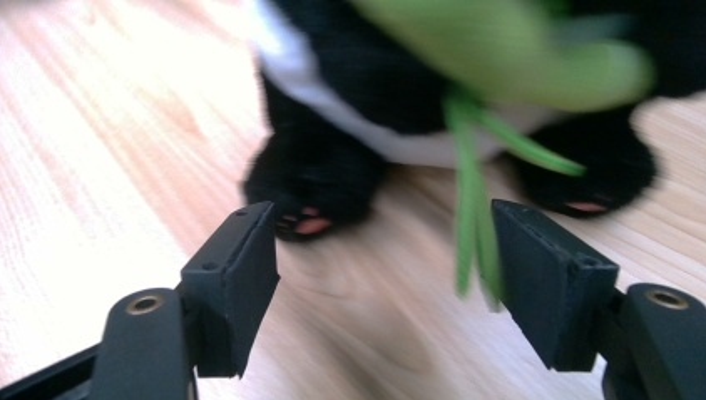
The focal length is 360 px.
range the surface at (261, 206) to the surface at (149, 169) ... 113 millimeters
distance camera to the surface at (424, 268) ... 144 millimeters
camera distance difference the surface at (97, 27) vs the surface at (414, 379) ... 125 millimeters
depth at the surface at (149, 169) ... 175 millimeters
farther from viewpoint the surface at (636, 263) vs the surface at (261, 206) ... the surface at (636, 263)
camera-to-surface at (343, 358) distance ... 127 millimeters
